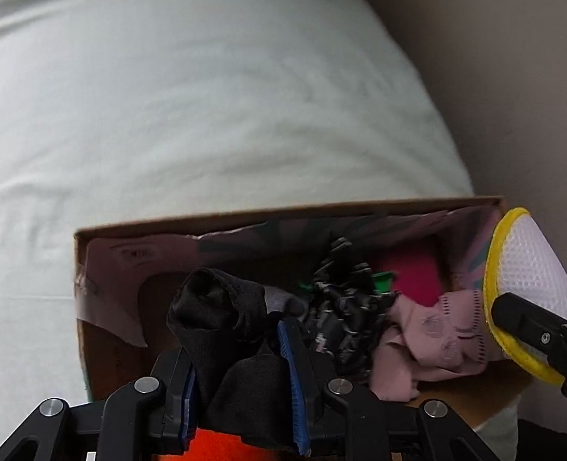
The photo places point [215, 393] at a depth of 8 cm.
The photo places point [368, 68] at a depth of 34 cm.
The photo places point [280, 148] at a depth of 27 cm.
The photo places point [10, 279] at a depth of 18 cm.
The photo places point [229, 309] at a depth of 10 cm.
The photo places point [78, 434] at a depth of 5 cm.
